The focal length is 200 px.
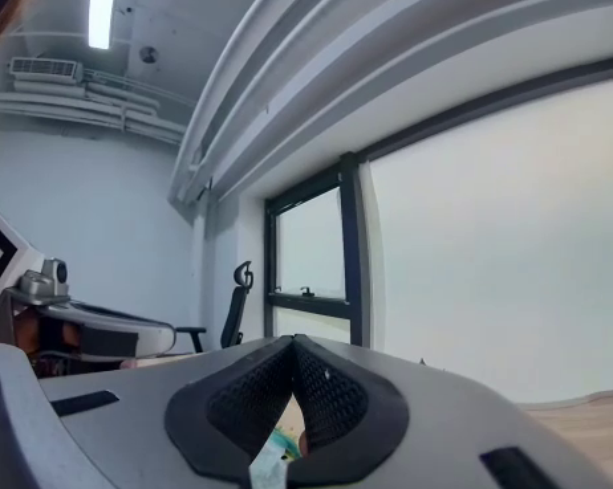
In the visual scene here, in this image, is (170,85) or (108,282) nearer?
(108,282)

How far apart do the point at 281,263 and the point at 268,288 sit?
250 millimetres

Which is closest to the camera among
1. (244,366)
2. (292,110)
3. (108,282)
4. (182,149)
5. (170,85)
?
(244,366)

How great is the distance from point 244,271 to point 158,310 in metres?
1.448

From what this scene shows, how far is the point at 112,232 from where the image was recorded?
1.623m

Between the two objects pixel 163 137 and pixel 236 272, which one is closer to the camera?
pixel 236 272

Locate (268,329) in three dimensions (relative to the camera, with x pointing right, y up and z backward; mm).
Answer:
(-317, -731, -1625)

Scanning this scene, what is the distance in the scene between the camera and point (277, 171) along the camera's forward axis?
1308mm

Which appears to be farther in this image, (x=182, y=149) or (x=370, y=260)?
(x=182, y=149)

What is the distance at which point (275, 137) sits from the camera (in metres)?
1.266

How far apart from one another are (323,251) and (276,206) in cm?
65.2

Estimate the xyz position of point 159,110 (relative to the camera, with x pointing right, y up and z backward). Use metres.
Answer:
(-1.718, 1.595, -1.743)

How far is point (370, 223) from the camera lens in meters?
1.081

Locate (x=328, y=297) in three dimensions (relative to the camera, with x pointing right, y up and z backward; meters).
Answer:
(0.141, -0.339, -1.258)

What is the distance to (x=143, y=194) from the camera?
1894 millimetres

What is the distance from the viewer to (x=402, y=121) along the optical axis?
83.6cm

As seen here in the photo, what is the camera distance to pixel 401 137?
0.911m

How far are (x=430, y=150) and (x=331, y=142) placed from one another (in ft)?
1.677

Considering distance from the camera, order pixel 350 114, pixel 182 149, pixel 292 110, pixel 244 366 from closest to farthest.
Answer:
pixel 244 366
pixel 350 114
pixel 292 110
pixel 182 149

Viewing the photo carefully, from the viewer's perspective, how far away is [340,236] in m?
1.222

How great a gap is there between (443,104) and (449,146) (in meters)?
0.196

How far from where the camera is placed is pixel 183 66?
59.05 inches

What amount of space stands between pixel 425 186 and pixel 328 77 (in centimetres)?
71.4
